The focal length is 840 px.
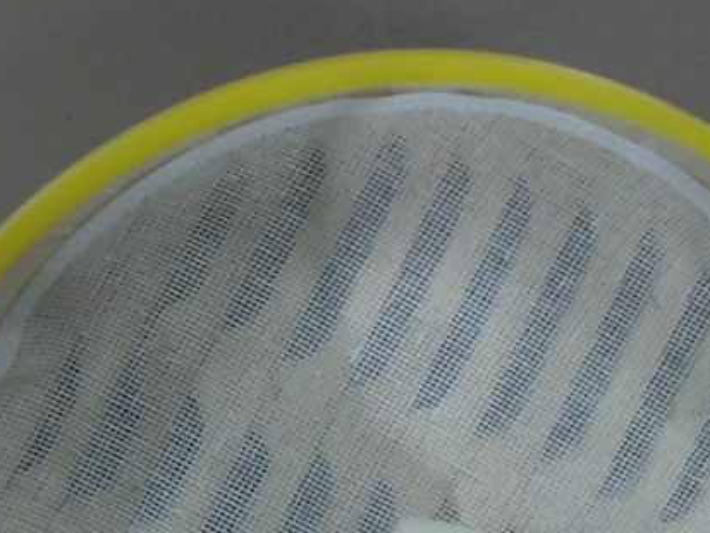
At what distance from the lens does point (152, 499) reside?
7.89 inches

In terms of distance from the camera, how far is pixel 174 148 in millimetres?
186

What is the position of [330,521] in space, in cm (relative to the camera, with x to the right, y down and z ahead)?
(-0.5, 5.9, 19.8)

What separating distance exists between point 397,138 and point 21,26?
102mm

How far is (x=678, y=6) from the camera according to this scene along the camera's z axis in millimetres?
206

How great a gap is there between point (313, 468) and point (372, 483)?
0.014 m

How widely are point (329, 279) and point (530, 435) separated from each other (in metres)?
0.060

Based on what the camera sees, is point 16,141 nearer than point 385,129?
No

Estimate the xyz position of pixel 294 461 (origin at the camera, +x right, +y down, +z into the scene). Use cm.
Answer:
(-1.4, 4.5, 19.8)

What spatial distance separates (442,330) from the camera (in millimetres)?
196

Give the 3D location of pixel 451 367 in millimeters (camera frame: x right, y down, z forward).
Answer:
(23, 24, 196)

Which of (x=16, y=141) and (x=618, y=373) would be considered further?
(x=16, y=141)

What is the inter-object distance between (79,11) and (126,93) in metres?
0.024

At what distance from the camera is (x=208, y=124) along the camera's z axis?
0.182 meters

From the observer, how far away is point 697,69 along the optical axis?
206 millimetres

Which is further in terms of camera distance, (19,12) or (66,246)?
(19,12)

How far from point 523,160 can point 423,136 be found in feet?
0.076

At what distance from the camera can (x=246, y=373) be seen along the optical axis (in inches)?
7.83

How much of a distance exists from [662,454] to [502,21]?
113 mm

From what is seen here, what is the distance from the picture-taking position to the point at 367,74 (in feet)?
0.595

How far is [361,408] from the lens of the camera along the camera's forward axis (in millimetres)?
197
